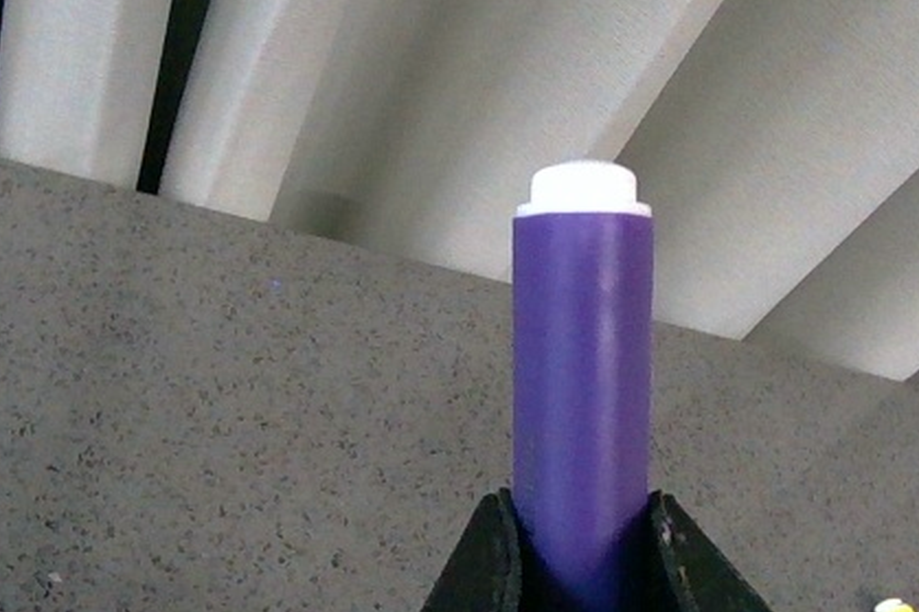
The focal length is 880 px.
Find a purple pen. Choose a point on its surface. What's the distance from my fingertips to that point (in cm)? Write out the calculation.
Where the fingertips would meet: at (568, 530), depth ~ 10.2 cm
Purple pen: at (582, 279), depth ~ 8.7 cm
Ahead = object depth - fingertip depth = 8.7 - 10.2 = -1.5 cm
Right of the fingertips ~ 0.0 cm
Down from the fingertips ~ -2.8 cm
Distance = sqrt(ahead**2 + right**2 + down**2) = sqrt((-1.5)**2 + 0.0**2 + (-2.8)**2) = 3.2 cm
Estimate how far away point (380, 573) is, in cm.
27.5
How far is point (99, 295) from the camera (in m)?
0.299
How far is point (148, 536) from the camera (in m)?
0.248
